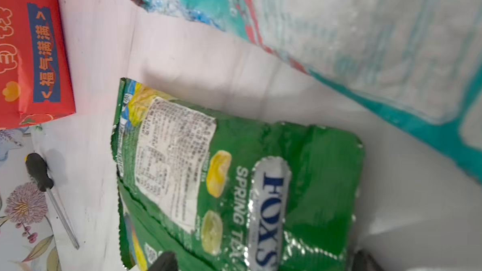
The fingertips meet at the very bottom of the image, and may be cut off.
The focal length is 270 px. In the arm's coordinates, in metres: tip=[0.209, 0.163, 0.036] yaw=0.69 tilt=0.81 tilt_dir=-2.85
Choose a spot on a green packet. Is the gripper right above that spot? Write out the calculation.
Green packet: at (246, 188)
Spot straight below the gripper: (259, 267)
Error right in the image ≈ -0.007 m
Error up in the image ≈ 0.025 m
Image right, in the arm's axes = (cos(yaw), sin(yaw)) = (cos(0.69), sin(0.69)) = (0.771, 0.637)
Image up, in the arm's axes = (-sin(yaw), cos(yaw)) = (-0.637, 0.771)
Move = error right × image right + error up × image up = -0.007 × (0.771, 0.637) + 0.025 × (-0.637, 0.771) = (-0.021, 0.015) m
Goal = tip + move = (0.209, 0.163) + (-0.021, 0.015) = (0.188, 0.178) m
Distance to move = √((-0.021)² + 0.015²) = 0.026 m
Lined up (within 0.02 m)? 0.026 ≥ 0.02, so no
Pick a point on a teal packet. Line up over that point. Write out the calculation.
Teal packet: at (468, 6)
Spot straight below the gripper: (259, 267)
Error right in the image ≈ 0.050 m
Error up in the image ≈ 0.076 m
Image right, in the arm's axes = (cos(yaw), sin(yaw)) = (cos(0.69), sin(0.69)) = (0.771, 0.637)
Image up, in the arm's axes = (-sin(yaw), cos(yaw)) = (-0.637, 0.771)
Move = error right × image right + error up × image up = 0.050 × (0.771, 0.637) + 0.076 × (-0.637, 0.771) = (-0.010, 0.090) m
Goal = tip + move = (0.209, 0.163) + (-0.010, 0.090) = (0.199, 0.253) m
Distance to move = √((-0.010)² + 0.090²) = 0.091 m
Lined up before moving (within 0.02 m)? 0.091 ≥ 0.02, so no
